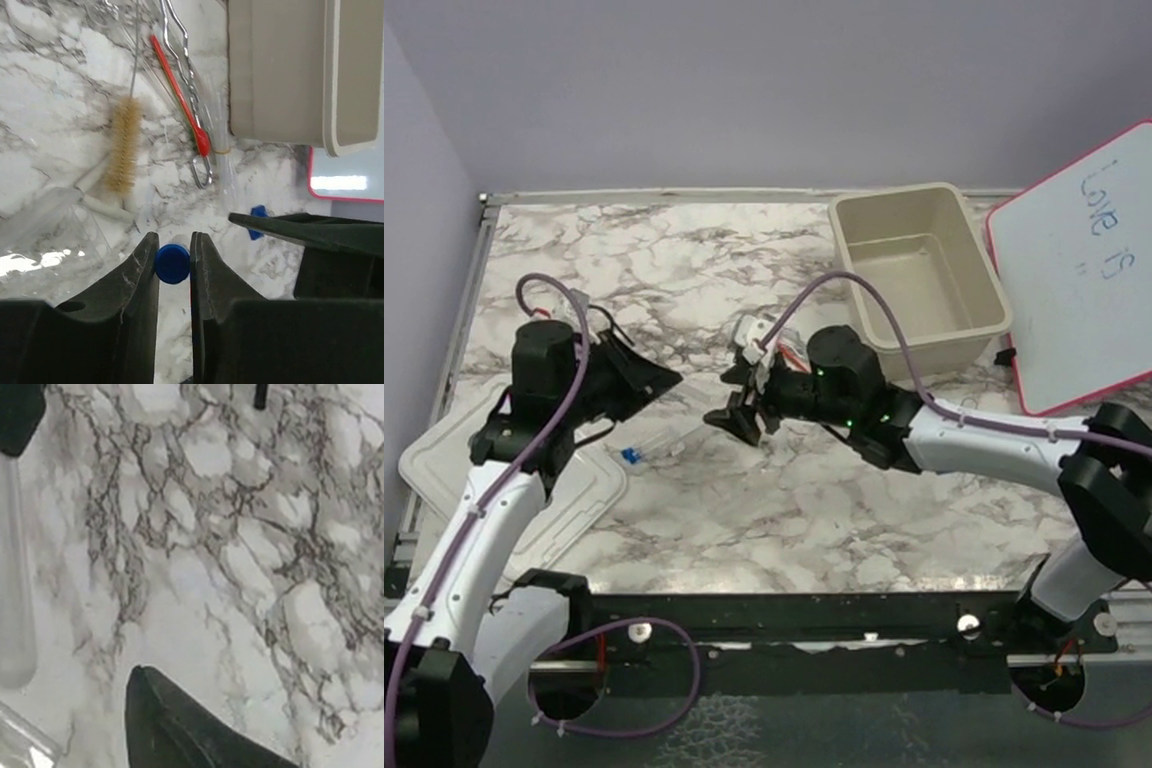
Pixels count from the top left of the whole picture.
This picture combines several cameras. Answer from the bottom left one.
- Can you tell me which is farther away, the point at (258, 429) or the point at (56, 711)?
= point at (258, 429)
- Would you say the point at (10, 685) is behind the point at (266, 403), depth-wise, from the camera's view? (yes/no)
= No
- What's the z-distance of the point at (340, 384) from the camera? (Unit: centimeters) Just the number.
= 41.7
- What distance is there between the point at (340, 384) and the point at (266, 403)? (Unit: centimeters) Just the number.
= 4.1
